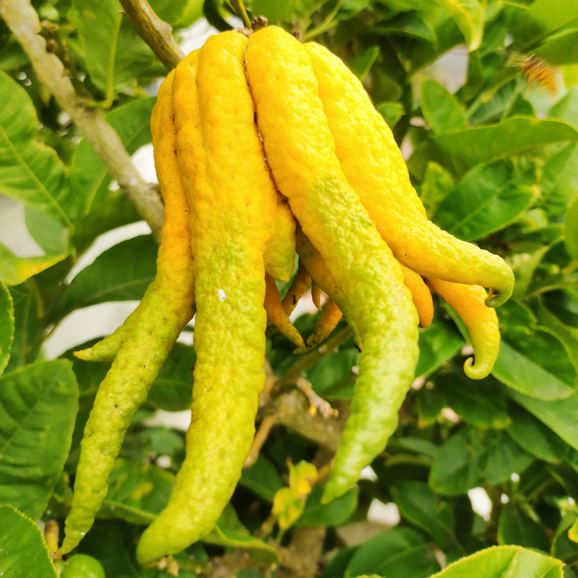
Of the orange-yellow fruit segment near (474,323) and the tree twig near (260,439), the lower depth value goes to the orange-yellow fruit segment.
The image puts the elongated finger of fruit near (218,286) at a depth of nineteen centimetres.
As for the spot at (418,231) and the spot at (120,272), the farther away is the spot at (120,272).
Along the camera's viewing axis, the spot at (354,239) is nineteen centimetres out.
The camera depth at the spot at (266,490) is forty centimetres.
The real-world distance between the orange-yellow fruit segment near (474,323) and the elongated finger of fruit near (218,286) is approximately eight centimetres.
